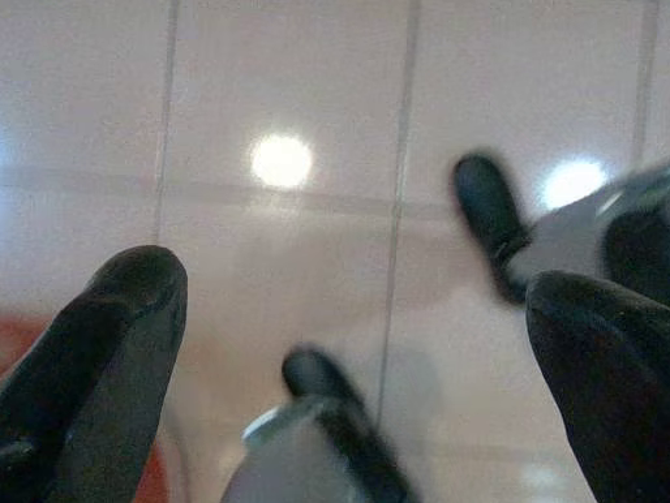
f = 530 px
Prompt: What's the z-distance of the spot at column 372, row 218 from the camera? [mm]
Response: Depth: 635 millimetres.

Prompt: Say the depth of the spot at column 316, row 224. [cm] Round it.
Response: 64 centimetres or so.

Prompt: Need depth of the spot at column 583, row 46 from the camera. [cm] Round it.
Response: Around 62 centimetres.

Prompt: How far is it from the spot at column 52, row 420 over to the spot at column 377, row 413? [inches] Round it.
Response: I'd say 24 inches.

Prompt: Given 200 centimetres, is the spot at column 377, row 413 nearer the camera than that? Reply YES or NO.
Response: YES

